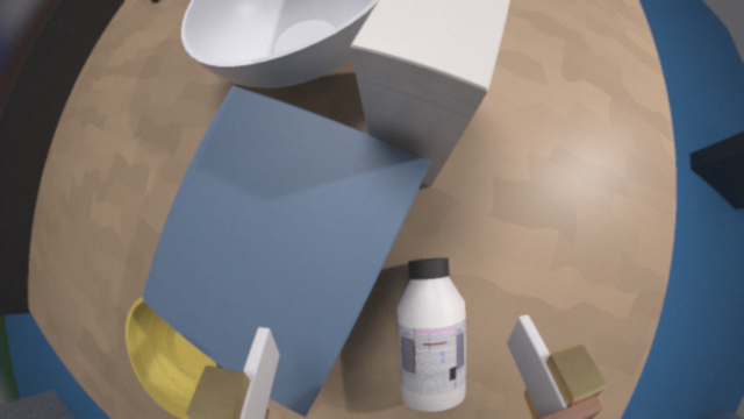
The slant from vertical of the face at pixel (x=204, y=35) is 13 degrees.
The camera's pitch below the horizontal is 81 degrees.
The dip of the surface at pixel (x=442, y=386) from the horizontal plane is 8 degrees.
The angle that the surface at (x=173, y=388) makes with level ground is 53 degrees.
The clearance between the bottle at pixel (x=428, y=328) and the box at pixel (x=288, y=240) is 15 millimeters.
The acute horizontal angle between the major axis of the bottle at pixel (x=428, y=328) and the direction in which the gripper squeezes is 88 degrees.
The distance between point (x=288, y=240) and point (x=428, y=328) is 105 millimeters.
